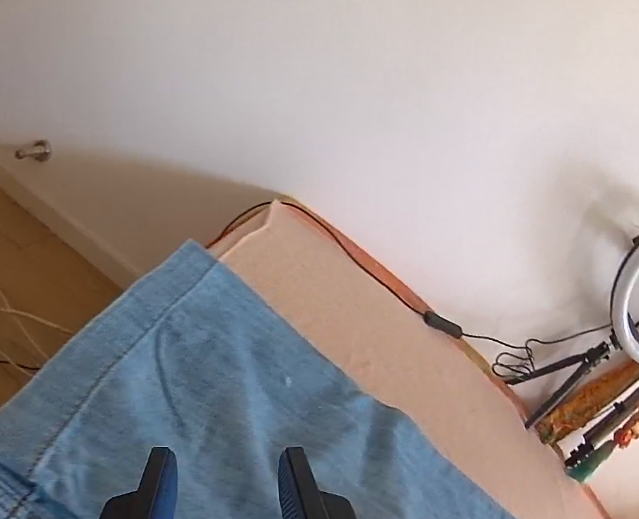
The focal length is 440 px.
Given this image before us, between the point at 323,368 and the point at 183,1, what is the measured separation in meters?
0.62

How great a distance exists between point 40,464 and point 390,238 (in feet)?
2.01

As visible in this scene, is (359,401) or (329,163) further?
(329,163)

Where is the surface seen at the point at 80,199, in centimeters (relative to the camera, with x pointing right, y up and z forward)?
(-44.4, 13.3, 73.7)

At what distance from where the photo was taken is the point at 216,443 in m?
0.20

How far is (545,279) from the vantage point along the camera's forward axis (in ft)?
2.18

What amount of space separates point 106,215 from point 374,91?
0.52m

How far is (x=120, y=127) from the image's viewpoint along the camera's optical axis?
687 mm

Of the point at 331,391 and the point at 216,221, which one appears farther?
the point at 216,221

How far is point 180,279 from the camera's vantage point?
0.937 ft

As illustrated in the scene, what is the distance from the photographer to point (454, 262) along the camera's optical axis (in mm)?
684

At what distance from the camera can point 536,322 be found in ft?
2.26

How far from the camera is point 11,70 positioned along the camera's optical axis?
2.183 ft

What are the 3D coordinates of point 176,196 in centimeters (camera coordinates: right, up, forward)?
(-23.8, 11.4, 71.4)

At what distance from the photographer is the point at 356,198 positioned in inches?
26.65

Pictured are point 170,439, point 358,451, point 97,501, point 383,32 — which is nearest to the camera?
point 97,501

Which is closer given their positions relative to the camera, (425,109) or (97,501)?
(97,501)

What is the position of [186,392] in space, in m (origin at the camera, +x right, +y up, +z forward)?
(-0.070, -0.070, 0.214)

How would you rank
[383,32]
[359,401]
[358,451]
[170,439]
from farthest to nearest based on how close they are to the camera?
1. [383,32]
2. [359,401]
3. [358,451]
4. [170,439]

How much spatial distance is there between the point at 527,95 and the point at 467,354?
1.370 feet

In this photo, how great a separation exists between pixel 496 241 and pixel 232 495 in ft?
1.96

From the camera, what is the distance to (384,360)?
424 millimetres

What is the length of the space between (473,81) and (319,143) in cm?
26.2
